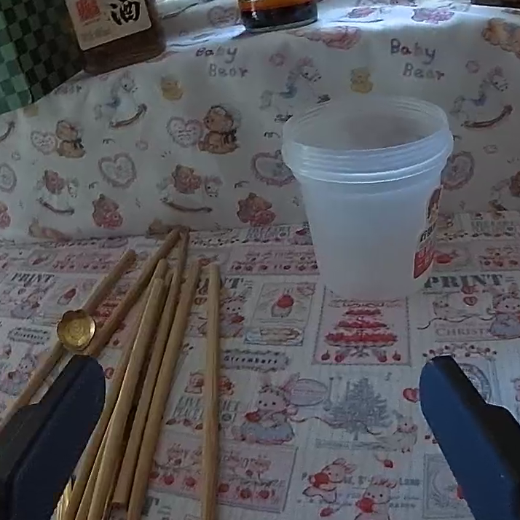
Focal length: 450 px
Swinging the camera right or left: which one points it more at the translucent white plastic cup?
right
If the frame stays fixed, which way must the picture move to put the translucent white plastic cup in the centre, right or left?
left
